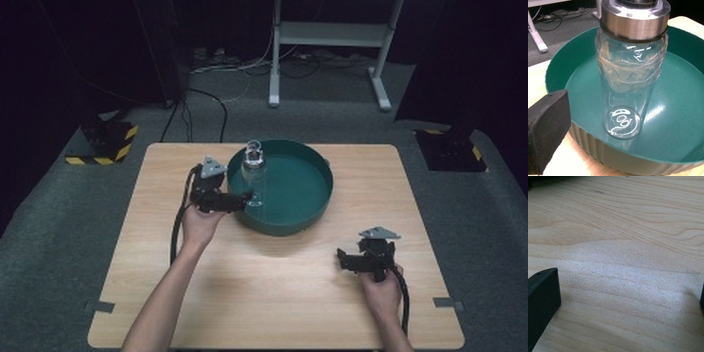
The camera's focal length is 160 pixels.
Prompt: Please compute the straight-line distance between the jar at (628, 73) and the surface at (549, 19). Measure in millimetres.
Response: 2035

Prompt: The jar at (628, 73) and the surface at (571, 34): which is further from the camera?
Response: surface at (571, 34)

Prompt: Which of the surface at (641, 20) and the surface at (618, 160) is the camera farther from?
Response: surface at (618, 160)

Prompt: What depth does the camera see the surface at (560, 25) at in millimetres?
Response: 1751

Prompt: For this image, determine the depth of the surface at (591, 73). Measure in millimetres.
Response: 311

